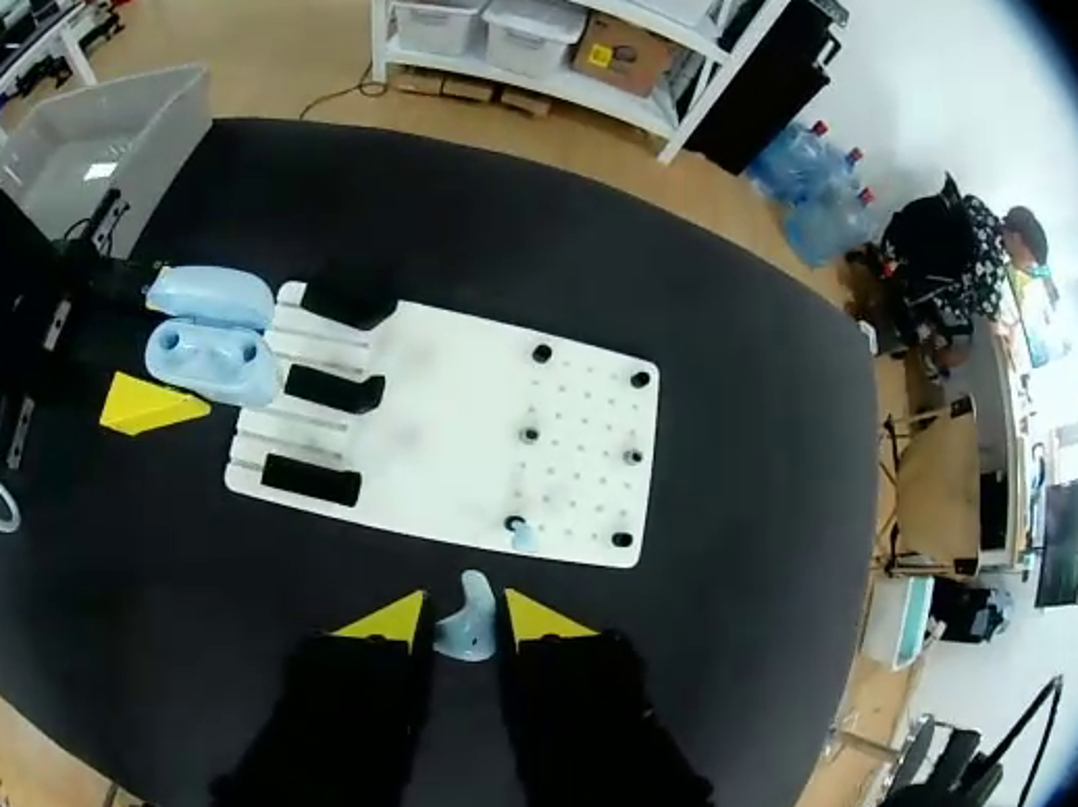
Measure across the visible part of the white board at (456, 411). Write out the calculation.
Real size ~ 15.7 cm
Edges: (427, 538), (478, 319)
Size in the image = sqrt((478 - 427)**2 + (538 - 319)**2) = 225 px
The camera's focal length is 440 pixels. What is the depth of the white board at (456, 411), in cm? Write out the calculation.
Depth = focal length * real size / size in the image = 440 * 15.7 / 225 = 30.7 cm
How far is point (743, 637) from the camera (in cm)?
31.0
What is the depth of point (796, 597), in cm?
32.4
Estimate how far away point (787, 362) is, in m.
0.367
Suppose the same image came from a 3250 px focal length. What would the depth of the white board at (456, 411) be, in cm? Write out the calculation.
Depth = focal length * real size / size in the image = 3250 * 15.7 / 225 = 226.8 cm
